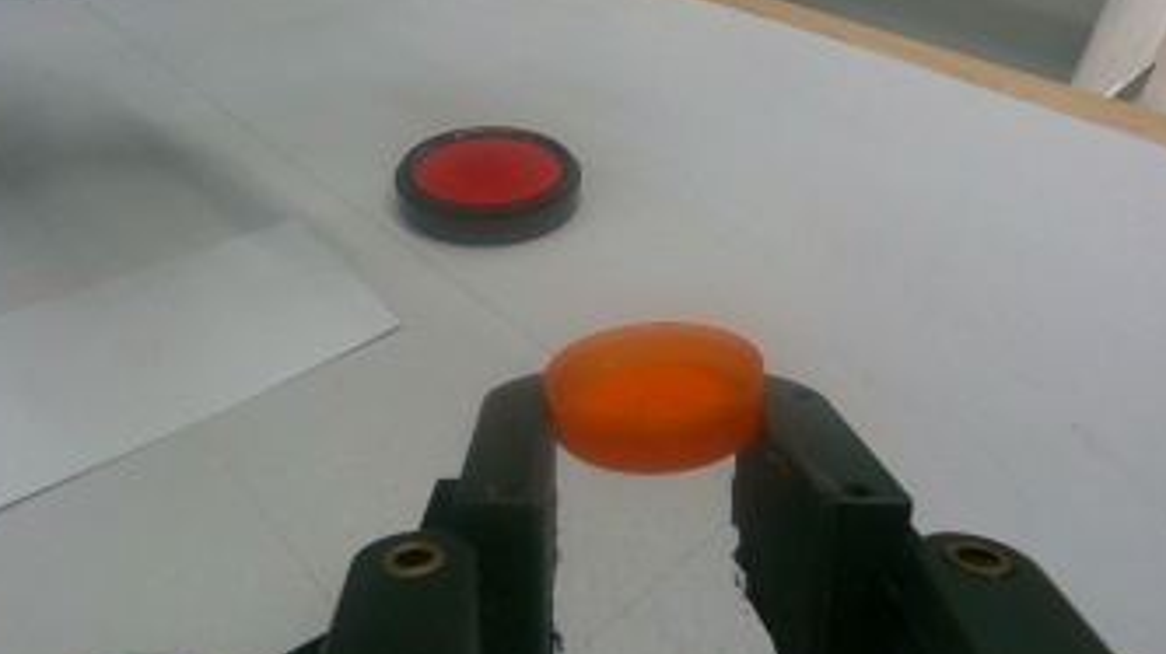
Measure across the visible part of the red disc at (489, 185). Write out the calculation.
Real size ≈ 6.5 cm
Endpoints: (397, 185), (575, 185)
Size in the image = 575 − 397 = 178 px
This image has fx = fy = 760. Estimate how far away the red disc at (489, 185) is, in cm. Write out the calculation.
Distance = focal length × real size ÷ size in the image = 760 × 6.5 ÷ 178 = 27.8 cm
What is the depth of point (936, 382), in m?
0.220
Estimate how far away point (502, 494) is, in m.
0.077
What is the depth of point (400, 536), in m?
0.074
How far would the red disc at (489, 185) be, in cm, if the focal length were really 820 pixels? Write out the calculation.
Distance = focal length × real size ÷ size in the image = 820 × 6.5 ÷ 178 = 29.9 cm
